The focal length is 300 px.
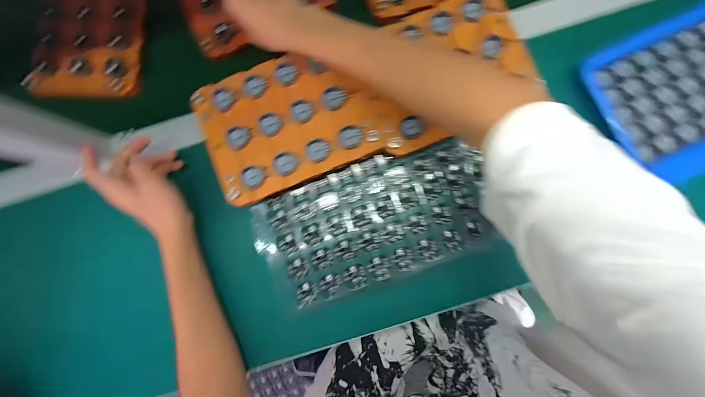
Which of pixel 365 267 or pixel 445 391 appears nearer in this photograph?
pixel 445 391

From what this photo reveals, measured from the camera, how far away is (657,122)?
37.1 cm

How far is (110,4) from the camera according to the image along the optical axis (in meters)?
0.443

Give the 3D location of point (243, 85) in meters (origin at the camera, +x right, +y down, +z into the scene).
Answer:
(-0.128, -0.133, 0.360)

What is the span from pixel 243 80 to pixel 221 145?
0.267 feet

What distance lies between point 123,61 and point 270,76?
0.228 m

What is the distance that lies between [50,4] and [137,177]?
1.246 feet

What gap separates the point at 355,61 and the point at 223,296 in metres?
0.326

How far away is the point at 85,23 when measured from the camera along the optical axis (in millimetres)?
425

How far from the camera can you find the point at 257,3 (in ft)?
1.086

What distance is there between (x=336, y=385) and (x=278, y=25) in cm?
42.1

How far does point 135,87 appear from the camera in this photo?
41.4 centimetres

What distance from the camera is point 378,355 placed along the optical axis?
403 millimetres

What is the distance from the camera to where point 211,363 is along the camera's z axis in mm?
347

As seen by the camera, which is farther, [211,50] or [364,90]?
[211,50]

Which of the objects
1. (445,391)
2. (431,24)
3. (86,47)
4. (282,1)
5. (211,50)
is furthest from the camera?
(86,47)

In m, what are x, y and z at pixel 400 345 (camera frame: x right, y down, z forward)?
(0.063, 0.195, 0.405)

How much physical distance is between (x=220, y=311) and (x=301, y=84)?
29.2 centimetres

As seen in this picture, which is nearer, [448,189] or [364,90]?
[364,90]

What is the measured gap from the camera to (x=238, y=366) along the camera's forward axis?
367mm

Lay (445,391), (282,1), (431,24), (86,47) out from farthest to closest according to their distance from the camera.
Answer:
(86,47) → (431,24) → (282,1) → (445,391)

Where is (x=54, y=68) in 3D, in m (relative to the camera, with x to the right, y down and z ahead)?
(-0.414, -0.180, 0.423)

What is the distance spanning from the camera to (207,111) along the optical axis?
0.356 m
